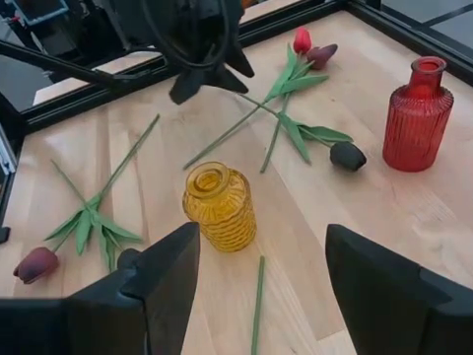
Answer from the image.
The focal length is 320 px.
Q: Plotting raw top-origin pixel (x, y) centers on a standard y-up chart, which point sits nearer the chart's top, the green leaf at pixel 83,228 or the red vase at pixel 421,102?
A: the green leaf
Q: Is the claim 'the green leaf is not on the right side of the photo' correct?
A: yes
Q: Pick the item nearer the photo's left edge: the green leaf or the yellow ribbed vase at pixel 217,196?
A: the green leaf
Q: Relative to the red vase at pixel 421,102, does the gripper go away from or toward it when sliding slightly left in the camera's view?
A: away from
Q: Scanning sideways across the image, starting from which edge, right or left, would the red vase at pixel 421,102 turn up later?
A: left
